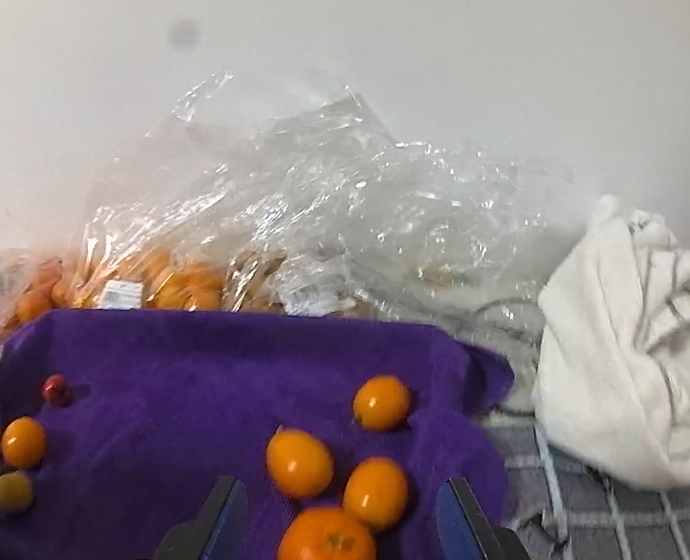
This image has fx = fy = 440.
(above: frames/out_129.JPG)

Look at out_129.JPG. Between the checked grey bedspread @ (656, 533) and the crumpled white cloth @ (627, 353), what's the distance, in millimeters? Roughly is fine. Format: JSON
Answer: {"result_mm": 106}
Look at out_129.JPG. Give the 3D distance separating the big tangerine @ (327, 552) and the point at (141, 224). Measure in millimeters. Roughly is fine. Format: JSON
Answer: {"result_mm": 345}
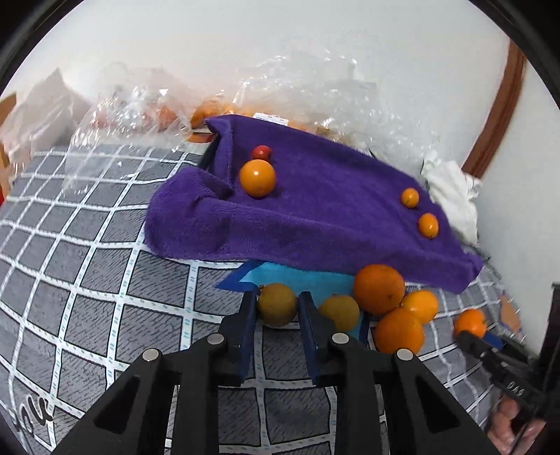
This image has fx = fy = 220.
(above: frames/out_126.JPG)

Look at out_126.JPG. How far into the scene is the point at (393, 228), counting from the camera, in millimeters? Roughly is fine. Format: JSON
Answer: {"result_mm": 237}
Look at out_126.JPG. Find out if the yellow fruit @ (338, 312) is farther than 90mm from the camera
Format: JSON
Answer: {"result": true}
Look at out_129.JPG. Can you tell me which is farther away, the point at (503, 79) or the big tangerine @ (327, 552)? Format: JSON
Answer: {"result": "point at (503, 79)"}
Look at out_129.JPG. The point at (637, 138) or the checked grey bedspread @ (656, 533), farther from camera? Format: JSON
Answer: {"result": "point at (637, 138)"}
